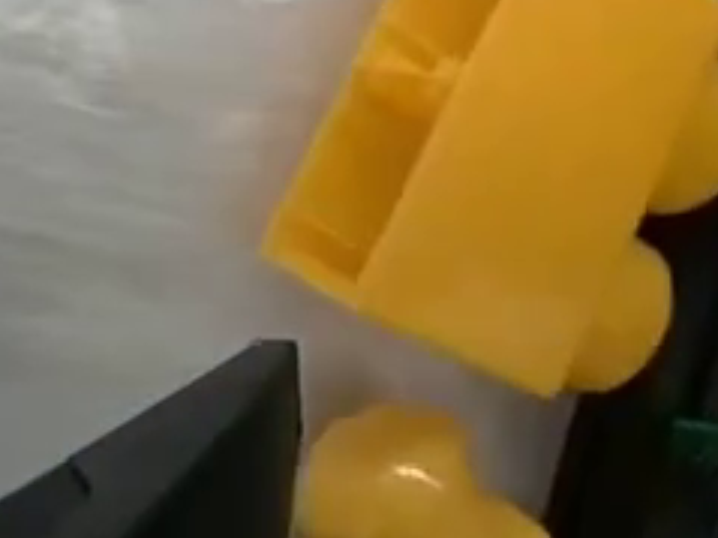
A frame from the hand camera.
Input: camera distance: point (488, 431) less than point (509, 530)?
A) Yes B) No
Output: B)
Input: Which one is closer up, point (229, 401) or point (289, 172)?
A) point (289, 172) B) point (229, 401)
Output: B)
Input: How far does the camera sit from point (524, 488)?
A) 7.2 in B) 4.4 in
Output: A)
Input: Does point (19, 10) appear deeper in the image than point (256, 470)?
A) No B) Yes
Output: B)
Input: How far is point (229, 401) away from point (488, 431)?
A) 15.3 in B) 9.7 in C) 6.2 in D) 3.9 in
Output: D)
